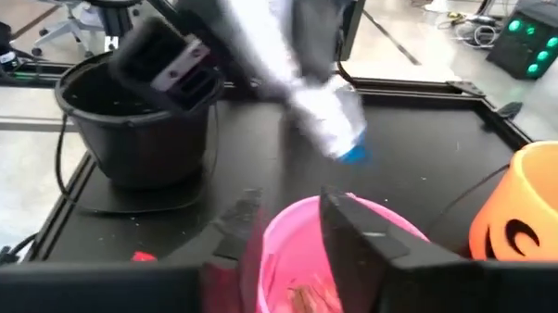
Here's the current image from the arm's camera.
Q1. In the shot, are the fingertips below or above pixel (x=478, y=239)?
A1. The fingertips appear above pixel (x=478, y=239) in the shot.

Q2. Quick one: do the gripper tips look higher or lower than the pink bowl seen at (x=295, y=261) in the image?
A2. The gripper tips are higher in the image.

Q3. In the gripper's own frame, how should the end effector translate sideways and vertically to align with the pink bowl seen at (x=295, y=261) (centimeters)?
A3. Shift 2.2 cm to the right and 14.1 cm down.

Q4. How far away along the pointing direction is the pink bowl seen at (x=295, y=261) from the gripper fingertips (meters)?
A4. Roughly 0.134 m ahead of the tips.

